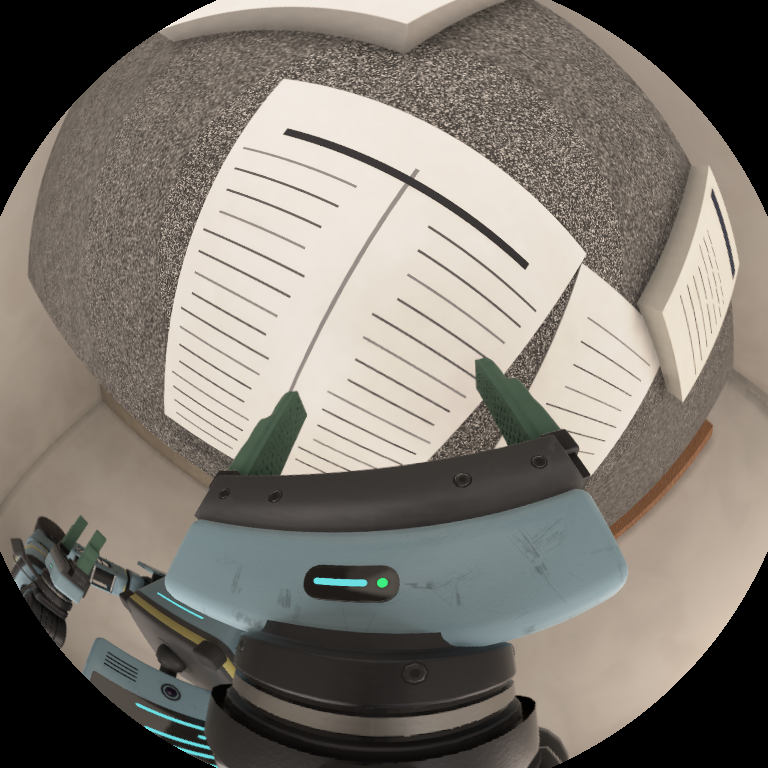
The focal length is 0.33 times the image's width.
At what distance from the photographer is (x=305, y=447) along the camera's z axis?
0.29m

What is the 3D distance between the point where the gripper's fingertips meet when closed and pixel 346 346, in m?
0.10

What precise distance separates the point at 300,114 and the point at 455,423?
359 mm

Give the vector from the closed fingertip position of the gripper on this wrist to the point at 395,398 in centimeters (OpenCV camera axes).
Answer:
(1.1, 1.2, 10.4)

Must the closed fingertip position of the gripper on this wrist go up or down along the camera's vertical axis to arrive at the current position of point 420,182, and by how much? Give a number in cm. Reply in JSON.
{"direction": "up", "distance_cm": 17.1}

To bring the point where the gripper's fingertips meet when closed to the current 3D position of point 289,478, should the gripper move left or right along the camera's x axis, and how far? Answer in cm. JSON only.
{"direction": "left", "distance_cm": 2.9}

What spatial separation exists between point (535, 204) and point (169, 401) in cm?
49.9

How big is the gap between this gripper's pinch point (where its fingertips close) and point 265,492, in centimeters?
10.0

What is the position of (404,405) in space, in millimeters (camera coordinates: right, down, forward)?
(21, 22, 260)

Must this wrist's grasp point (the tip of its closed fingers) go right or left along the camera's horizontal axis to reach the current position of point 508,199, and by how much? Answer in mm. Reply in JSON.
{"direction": "right", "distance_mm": 109}

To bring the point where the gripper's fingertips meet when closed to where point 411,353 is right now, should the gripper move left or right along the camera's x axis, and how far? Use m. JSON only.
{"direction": "right", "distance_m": 0.025}

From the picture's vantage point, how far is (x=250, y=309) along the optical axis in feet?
0.71

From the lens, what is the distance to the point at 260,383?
0.25m

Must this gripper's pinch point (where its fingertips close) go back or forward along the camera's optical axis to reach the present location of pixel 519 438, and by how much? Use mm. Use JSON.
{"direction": "back", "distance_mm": 65}

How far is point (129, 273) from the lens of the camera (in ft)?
0.61

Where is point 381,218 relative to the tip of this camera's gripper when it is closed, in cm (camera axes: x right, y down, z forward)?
(-0.3, -14.1, 2.6)

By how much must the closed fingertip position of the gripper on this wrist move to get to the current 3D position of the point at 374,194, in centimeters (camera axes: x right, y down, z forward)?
(-0.9, -16.1, 1.6)

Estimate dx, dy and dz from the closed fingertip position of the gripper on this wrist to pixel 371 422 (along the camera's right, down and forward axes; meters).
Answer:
(-0.015, 0.039, 0.118)

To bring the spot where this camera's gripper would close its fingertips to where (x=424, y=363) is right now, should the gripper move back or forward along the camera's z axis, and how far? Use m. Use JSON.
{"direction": "forward", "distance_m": 0.086}

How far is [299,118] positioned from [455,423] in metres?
0.35
